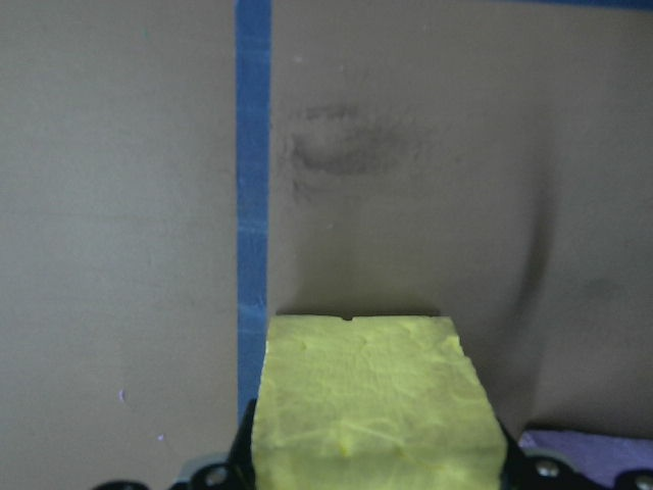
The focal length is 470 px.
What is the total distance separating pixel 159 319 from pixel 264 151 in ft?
0.23

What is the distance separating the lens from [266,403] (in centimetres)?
12.4

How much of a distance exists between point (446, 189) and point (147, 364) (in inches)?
4.80

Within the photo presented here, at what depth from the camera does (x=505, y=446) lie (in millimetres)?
119

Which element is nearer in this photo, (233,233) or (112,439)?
(233,233)

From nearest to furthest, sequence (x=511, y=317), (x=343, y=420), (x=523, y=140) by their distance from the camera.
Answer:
(x=343, y=420), (x=523, y=140), (x=511, y=317)

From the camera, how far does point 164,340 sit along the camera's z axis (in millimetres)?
168

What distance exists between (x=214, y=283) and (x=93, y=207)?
4.5cm

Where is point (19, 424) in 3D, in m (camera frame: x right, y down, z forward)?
(-0.120, 0.069, 0.181)

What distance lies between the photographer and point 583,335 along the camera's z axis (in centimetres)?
16.8

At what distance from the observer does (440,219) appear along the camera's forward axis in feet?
0.50

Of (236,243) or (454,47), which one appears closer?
(454,47)

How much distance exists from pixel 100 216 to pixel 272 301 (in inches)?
2.44

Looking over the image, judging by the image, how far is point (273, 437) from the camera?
0.376ft

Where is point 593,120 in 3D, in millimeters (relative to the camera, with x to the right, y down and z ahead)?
(79, -37, 141)

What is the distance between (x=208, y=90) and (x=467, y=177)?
0.08 metres

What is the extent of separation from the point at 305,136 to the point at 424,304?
0.07m

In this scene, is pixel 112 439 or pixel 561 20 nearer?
pixel 561 20

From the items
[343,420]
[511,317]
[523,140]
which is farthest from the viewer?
[511,317]

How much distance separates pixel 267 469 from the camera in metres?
0.11

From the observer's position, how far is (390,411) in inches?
4.84

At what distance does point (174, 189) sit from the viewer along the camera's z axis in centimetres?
14.8

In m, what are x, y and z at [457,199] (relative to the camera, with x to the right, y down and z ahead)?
(0.040, -0.014, 0.150)
